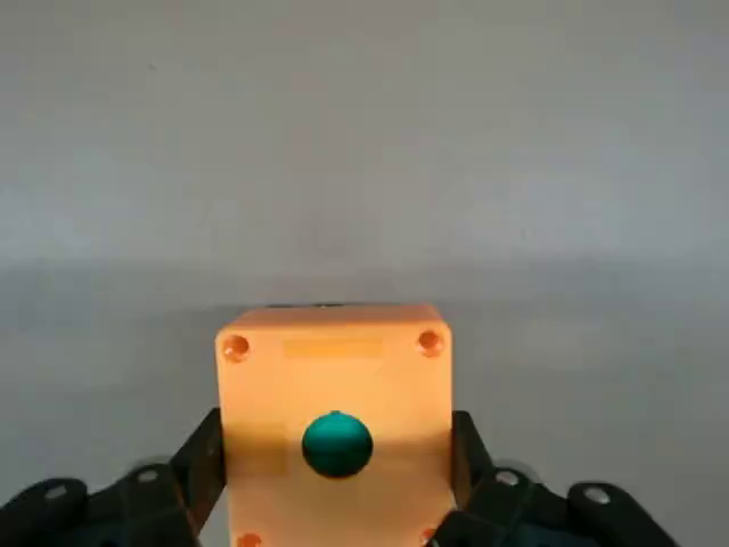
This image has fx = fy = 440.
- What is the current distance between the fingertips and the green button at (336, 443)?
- 1.6 centimetres
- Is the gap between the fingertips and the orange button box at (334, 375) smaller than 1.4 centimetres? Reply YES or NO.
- NO
